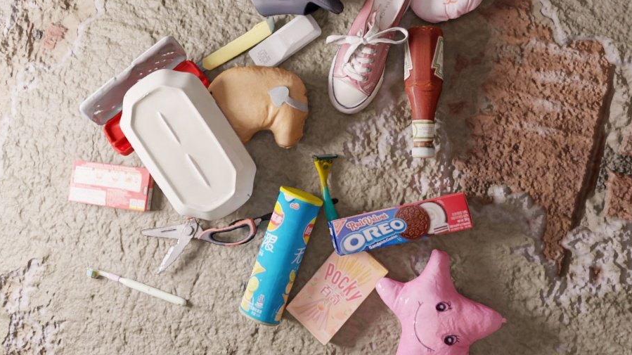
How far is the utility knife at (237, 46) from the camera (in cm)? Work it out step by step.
Opposite edges: (202, 68), (274, 22)
Actual size across the line of sight ≈ 14.9 cm
Size in pixels = sqrt((274 - 202)^2 + (68 - 22)^2) = 85 px
Focal length ≈ 650 px
Distance = focal length * actual size / size in pixels = 650 * 14.9 / 85 = 113.9 cm
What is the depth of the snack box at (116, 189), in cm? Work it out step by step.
Opposite edges: (70, 181), (152, 192)
Actual size across the line of sight ≈ 14.8 cm
Size in pixels = sqrt((152 - 70)^2 + (192 - 181)^2) = 83 px
Distance = focal length * actual size / size in pixels = 650 * 14.8 / 83 = 115.9 cm
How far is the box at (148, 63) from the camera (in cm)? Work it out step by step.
Opposite edges: (106, 138), (193, 61)
Actual size across the line of sight ≈ 19.6 cm
Size in pixels = sqrt((193 - 106)^2 + (138 - 61)^2) = 116 px
Distance = focal length * actual size / size in pixels = 650 * 19.6 / 116 = 109.8 cm
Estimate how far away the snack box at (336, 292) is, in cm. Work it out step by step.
Opposite edges: (369, 253), (305, 328)
Actual size across the line of sight ≈ 15.6 cm
Size in pixels = sqrt((369 - 305)^2 + (328 - 253)^2) = 99 px
Distance = focal length * actual size / size in pixels = 650 * 15.6 / 99 = 102.4 cm
